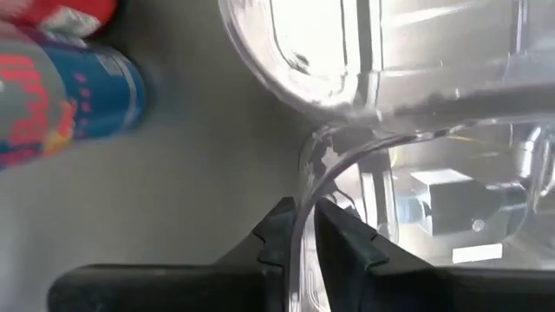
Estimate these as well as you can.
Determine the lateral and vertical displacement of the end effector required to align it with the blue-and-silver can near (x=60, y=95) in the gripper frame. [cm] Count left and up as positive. (9.1, 4.1)
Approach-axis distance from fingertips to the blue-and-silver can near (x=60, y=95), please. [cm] 0.8
